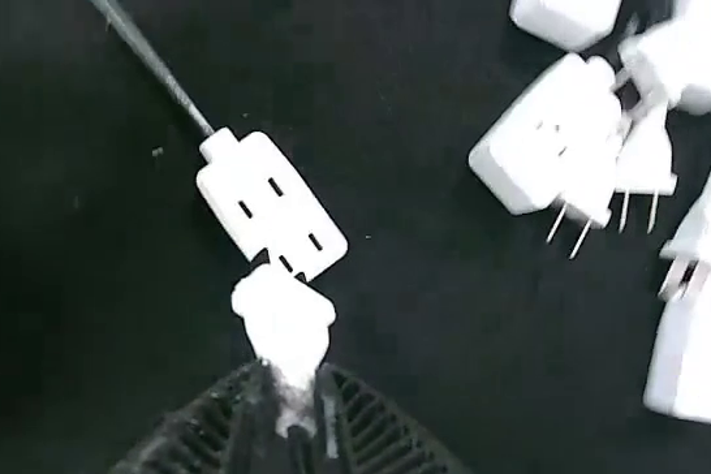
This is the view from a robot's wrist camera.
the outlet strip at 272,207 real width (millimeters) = 30
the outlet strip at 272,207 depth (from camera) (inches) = 7.5
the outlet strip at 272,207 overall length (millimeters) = 57
